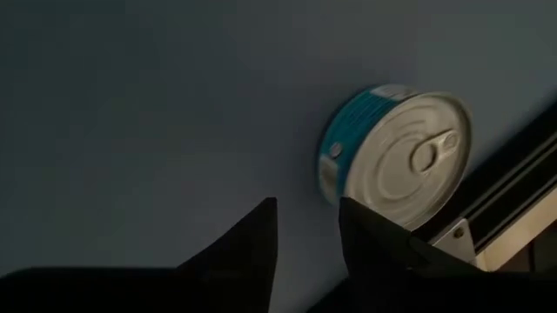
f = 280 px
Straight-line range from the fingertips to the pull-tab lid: 0.070 m.
